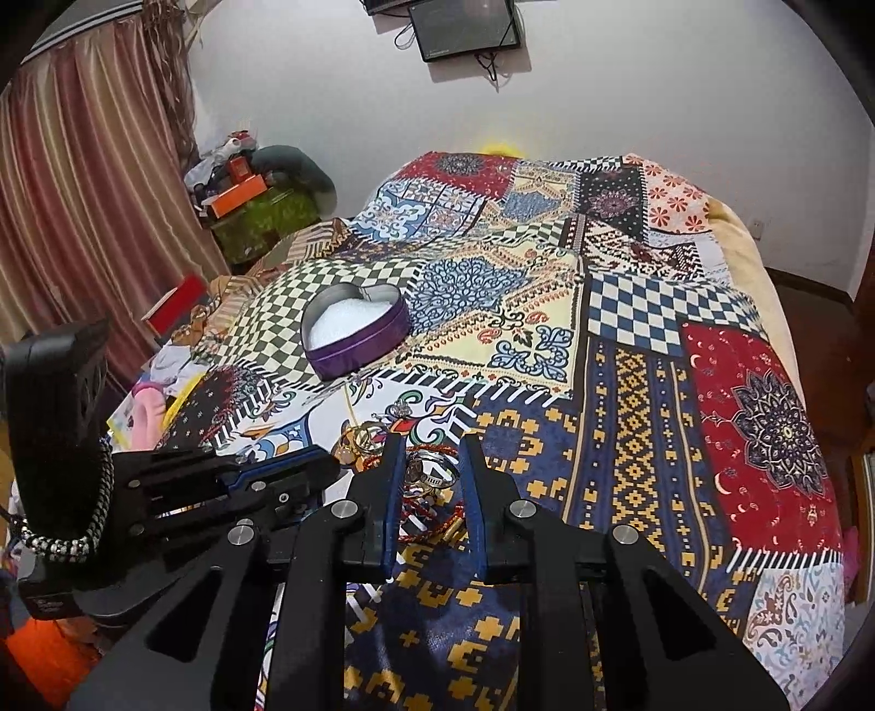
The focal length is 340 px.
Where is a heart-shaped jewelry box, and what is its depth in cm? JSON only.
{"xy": [381, 337], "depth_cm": 27.6}
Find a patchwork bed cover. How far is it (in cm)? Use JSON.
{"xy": [584, 329], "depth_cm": 22.7}
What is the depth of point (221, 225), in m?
1.41
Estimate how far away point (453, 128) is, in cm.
119.3
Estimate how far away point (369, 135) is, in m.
1.33
